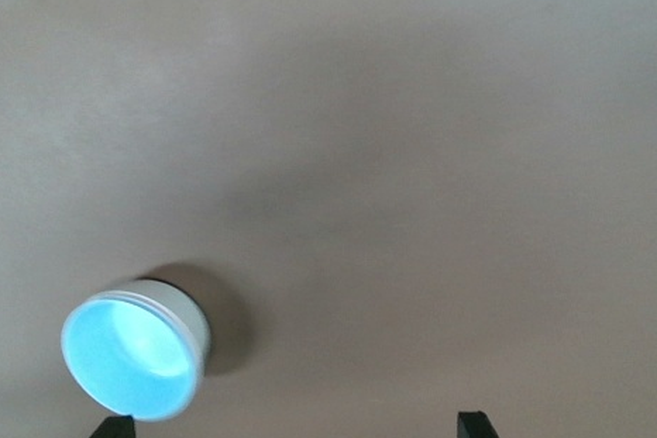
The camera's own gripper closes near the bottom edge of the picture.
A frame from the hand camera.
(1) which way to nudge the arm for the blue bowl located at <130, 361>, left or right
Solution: left
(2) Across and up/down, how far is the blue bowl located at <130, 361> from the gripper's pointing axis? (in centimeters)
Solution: left 17.6 centimeters and down 10.9 centimeters
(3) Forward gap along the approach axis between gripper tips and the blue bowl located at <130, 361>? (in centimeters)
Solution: 33.5 centimeters
